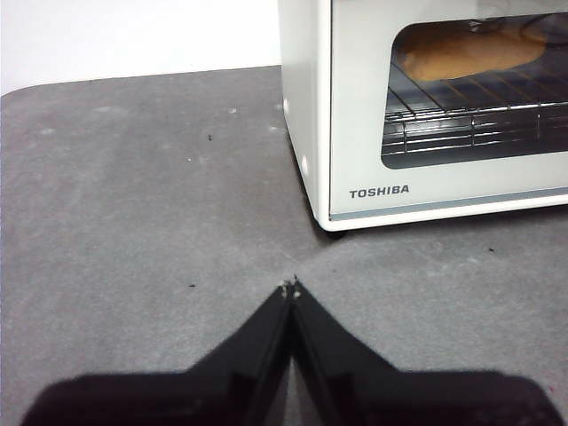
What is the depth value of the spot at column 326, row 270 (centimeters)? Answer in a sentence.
The spot at column 326, row 270 lies at roughly 28.5 cm from the camera.
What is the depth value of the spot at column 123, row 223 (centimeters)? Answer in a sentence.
The spot at column 123, row 223 appears at a camera distance of 33.9 cm.
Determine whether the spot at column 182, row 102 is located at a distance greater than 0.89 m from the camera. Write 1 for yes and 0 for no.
0
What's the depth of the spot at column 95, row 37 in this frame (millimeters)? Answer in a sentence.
The estimated depth of the spot at column 95, row 37 from the camera is 621 mm.
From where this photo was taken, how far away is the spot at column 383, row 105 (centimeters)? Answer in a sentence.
The spot at column 383, row 105 appears at a camera distance of 23.5 cm.
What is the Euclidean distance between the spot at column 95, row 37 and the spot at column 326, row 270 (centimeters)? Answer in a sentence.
distance from the spot at column 95, row 37 to the spot at column 326, row 270 is roughly 56.0 cm
